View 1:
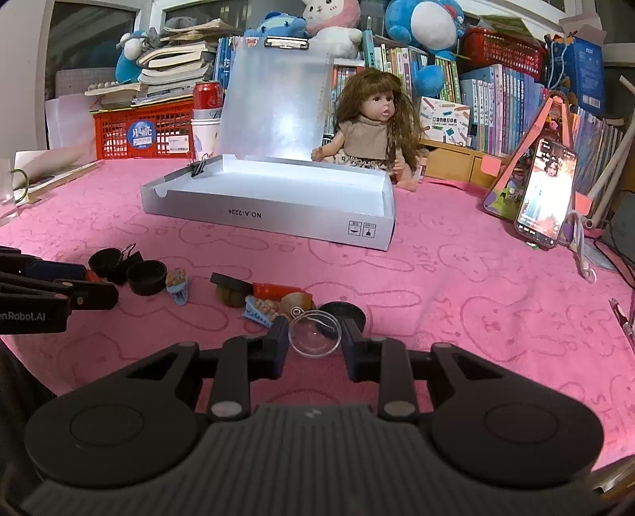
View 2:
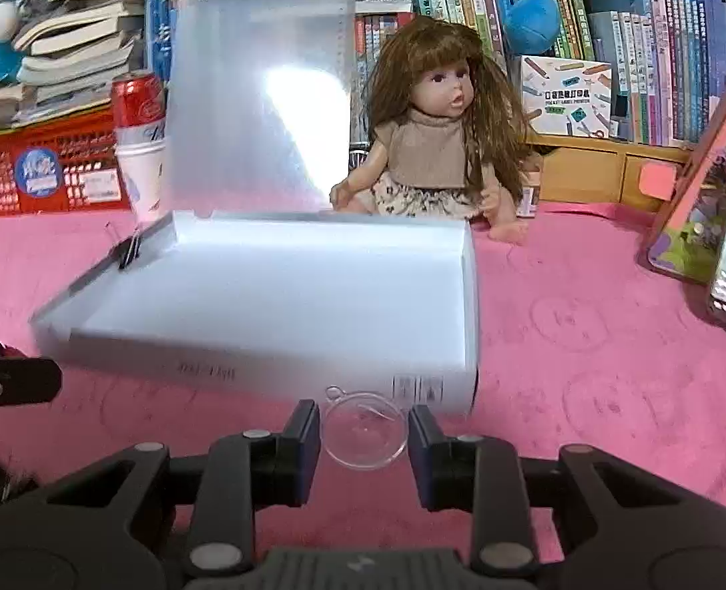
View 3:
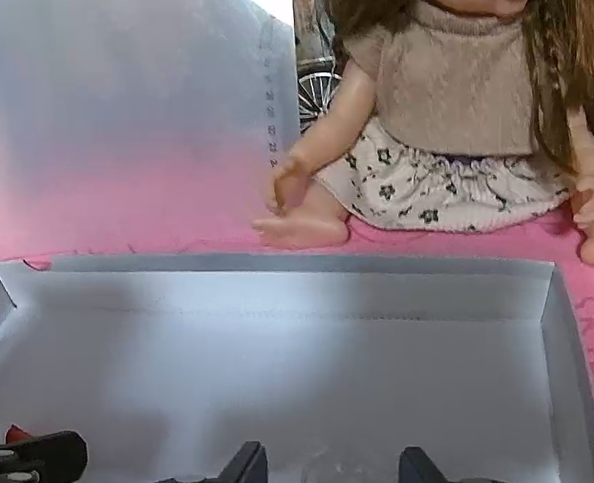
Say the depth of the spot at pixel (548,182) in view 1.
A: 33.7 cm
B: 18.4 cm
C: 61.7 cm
A: 33.7 cm

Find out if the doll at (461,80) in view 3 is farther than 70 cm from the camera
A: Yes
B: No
B: No

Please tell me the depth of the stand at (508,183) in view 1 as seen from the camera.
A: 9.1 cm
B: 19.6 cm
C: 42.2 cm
C: 42.2 cm

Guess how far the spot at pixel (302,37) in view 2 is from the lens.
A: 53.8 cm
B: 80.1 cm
A: 53.8 cm

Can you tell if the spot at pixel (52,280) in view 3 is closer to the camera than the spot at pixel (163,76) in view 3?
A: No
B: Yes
B: Yes

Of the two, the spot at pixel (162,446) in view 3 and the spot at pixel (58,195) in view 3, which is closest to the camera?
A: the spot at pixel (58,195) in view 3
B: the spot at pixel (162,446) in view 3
B: the spot at pixel (162,446) in view 3

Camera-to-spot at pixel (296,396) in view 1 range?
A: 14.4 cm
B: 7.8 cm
A: 14.4 cm

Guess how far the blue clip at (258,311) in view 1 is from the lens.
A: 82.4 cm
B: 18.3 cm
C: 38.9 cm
B: 18.3 cm

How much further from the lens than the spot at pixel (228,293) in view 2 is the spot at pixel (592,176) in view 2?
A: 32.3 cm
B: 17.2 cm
B: 17.2 cm

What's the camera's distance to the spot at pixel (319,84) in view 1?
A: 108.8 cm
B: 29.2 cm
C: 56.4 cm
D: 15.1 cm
C: 56.4 cm

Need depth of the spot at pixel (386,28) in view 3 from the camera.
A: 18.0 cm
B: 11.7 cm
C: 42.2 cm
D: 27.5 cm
D: 27.5 cm

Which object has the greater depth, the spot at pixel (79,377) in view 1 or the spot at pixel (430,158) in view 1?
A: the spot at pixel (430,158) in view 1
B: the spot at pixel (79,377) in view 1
A: the spot at pixel (430,158) in view 1

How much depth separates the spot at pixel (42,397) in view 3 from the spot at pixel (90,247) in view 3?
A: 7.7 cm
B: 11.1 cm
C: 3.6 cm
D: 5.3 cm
B: 11.1 cm

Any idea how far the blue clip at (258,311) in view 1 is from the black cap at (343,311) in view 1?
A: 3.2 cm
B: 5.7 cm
B: 5.7 cm

